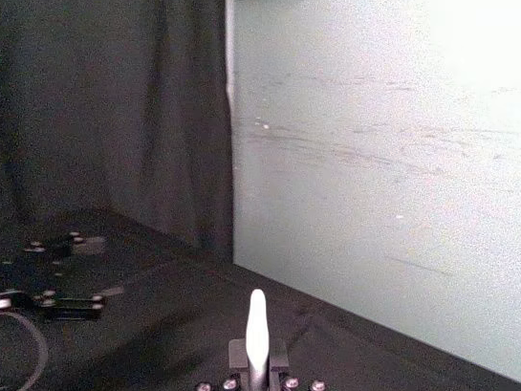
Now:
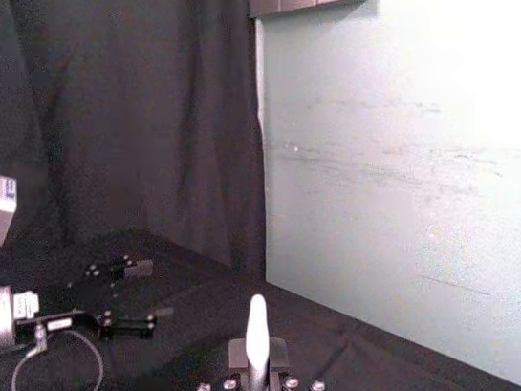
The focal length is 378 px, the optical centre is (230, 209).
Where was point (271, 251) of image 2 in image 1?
[239, 233]
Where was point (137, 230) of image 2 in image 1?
[98, 209]
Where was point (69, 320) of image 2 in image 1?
[5, 301]
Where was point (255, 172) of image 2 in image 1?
[223, 150]
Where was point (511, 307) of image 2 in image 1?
[472, 287]
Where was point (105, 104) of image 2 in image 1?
[62, 72]
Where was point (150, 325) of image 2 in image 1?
[98, 305]
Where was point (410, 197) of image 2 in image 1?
[379, 177]
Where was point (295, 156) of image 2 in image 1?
[265, 134]
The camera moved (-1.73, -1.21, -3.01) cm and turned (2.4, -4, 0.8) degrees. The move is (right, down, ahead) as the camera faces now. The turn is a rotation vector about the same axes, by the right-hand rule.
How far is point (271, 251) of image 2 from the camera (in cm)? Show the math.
Match in image 1: (239, 233)
Lens distortion: small
Corrected for the turn = (239, 233) rotated by (-2.4, 4, -0.8) degrees = (266, 249)
Shift in x = 266 - 271 = -5 px, too small to triangulate
Estimated depth ≈ 103.6 cm
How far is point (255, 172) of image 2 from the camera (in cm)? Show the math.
Match in image 1: (223, 150)
Lens distortion: small
Corrected for the turn = (223, 150) rotated by (-2.4, 4, -0.8) degrees = (249, 166)
Shift in x = 249 - 255 = -6 px, too small to triangulate
Estimated depth ≈ 94.0 cm
